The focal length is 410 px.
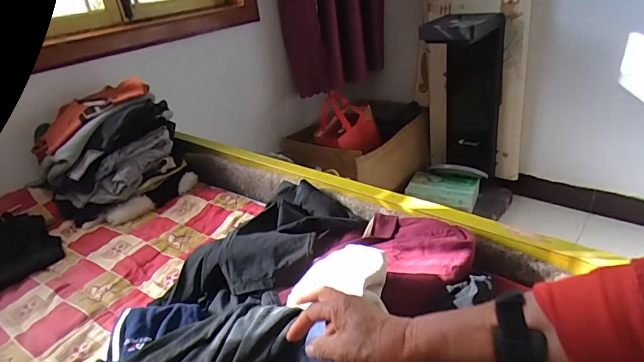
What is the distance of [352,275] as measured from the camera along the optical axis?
62.1 cm

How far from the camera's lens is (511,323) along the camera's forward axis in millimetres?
325

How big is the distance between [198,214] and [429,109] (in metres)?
1.33

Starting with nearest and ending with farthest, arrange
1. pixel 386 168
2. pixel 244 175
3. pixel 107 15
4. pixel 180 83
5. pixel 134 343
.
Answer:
pixel 134 343 → pixel 244 175 → pixel 107 15 → pixel 180 83 → pixel 386 168

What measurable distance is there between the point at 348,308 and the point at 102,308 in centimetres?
61.2

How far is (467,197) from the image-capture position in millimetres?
1794

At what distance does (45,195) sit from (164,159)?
13.31 inches

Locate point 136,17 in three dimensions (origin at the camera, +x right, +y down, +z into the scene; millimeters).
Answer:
(-609, -539, 1359)

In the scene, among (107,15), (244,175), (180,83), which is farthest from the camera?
(180,83)

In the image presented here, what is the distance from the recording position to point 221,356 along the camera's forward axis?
19.98 inches

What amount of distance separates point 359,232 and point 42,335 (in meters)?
0.61

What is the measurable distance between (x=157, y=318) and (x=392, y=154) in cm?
127.7

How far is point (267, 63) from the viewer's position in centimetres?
160.6

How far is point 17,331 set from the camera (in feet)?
2.55

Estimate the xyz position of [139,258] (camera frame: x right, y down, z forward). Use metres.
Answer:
(-0.401, 0.170, 0.907)

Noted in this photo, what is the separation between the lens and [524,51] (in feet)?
5.43

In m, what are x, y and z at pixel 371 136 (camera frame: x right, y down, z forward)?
(0.215, -0.192, 1.795)

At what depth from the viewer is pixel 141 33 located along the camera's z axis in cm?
140.7

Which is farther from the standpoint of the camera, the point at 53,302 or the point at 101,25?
the point at 101,25

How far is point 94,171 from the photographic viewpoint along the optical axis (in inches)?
41.87

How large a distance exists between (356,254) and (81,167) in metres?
0.81

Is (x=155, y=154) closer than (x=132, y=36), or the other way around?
(x=155, y=154)

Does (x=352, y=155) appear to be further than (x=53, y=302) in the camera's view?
Yes
